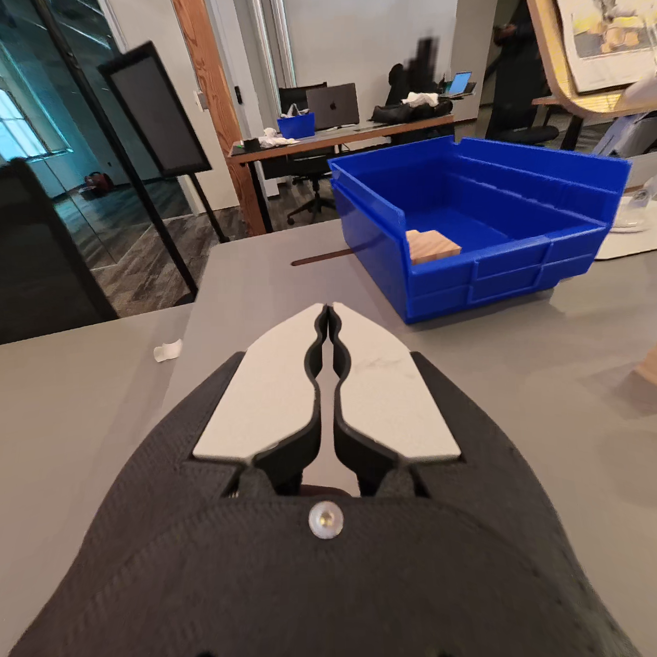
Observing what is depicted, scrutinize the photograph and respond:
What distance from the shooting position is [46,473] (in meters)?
0.363

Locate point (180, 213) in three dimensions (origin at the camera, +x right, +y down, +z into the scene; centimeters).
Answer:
(-209.2, -162.9, 388.8)

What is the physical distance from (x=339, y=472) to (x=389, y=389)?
14.8cm

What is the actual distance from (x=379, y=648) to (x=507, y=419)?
221 millimetres

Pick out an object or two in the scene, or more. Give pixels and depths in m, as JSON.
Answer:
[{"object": "blue bin", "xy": [440, 281], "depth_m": 0.258}, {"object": "white scrap", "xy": [167, 350], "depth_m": 0.507}, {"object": "wooden cube", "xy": [432, 247], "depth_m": 0.275}]

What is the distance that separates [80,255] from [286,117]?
4.614ft

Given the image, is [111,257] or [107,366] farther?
[111,257]

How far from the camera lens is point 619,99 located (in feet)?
0.929

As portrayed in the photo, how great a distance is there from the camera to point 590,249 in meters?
0.276

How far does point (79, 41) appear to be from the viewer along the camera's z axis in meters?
3.581

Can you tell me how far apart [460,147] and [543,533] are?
52.4 centimetres

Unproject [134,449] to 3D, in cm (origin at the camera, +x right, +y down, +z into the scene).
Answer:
(-26.4, 16.4, 37.5)

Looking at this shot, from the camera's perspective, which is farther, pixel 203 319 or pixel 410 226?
pixel 410 226

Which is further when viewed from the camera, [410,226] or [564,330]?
[410,226]

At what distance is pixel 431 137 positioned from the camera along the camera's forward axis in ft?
12.184

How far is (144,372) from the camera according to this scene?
486 millimetres

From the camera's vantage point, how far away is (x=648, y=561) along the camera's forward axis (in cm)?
14.4

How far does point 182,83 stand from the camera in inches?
116.76
